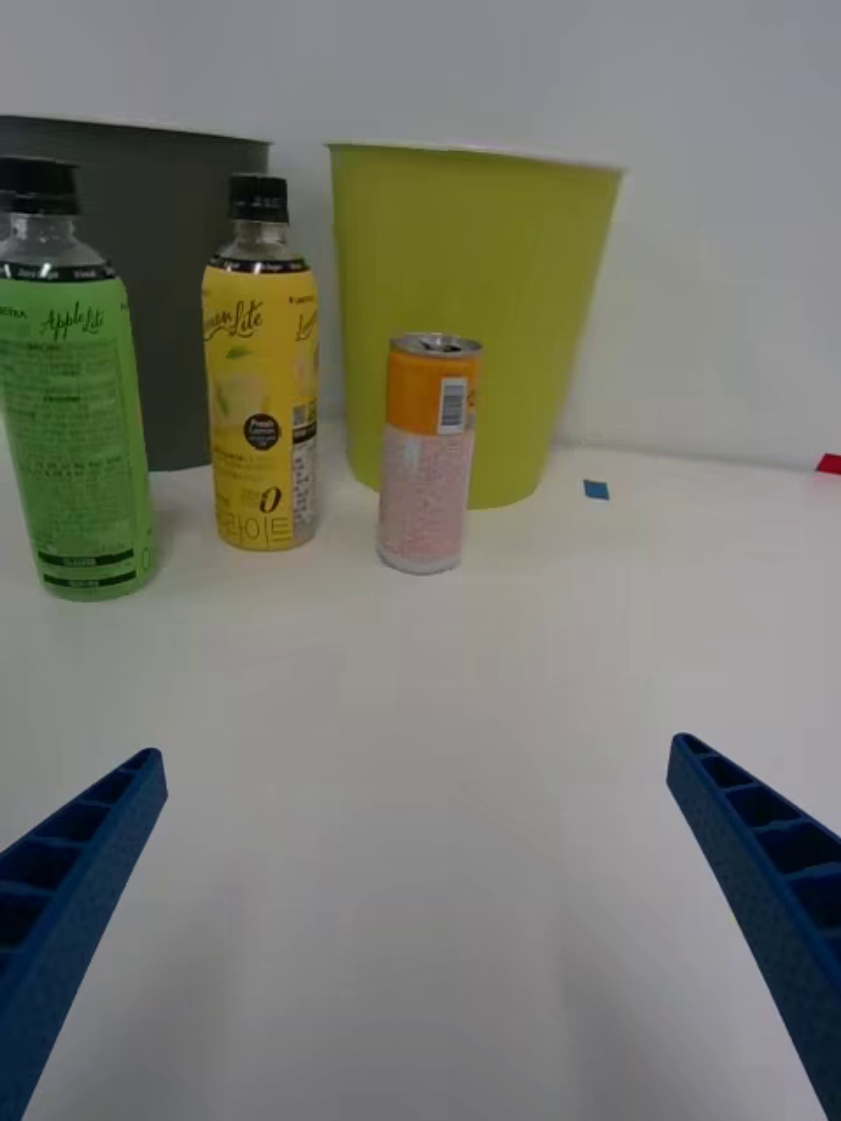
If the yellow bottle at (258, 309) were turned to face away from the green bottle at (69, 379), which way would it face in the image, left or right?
right
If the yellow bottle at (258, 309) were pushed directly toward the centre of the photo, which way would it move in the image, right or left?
right
